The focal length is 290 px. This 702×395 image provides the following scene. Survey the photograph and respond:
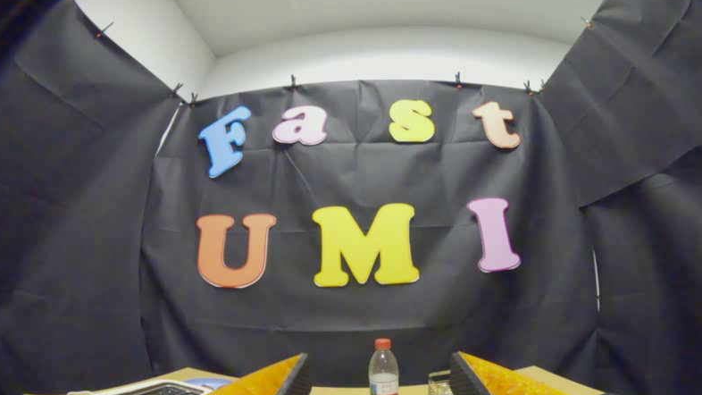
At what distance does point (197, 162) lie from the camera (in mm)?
1135

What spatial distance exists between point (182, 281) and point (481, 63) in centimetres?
212.8

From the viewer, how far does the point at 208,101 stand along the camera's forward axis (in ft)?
4.138

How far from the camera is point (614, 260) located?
68.5 cm

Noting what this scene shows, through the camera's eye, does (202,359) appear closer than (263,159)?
Yes

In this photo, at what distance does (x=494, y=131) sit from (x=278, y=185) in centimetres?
95.3

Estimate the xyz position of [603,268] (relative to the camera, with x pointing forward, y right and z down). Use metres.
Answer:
(0.736, 0.942, 0.279)

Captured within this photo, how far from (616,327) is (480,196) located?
0.826 metres

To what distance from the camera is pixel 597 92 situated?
759 mm

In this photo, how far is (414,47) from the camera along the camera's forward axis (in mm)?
1694

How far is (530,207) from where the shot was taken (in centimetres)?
98.0

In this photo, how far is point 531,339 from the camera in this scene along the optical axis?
76.7cm

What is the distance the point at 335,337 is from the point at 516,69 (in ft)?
6.701

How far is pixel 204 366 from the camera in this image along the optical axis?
77.3cm

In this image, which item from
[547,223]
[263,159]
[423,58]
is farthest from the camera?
[423,58]

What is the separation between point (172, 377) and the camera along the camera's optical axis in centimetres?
58.2

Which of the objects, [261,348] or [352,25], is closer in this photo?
[261,348]

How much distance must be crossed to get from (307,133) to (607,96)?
4.149ft

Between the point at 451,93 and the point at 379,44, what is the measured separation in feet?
2.833

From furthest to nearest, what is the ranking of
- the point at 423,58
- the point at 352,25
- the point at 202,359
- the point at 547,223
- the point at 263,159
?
1. the point at 352,25
2. the point at 423,58
3. the point at 263,159
4. the point at 547,223
5. the point at 202,359

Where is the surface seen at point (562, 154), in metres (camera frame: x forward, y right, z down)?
(1.008, 0.913, -0.253)

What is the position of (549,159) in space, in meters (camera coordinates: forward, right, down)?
(1.013, 0.837, -0.215)

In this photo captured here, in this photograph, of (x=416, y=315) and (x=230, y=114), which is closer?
(x=416, y=315)
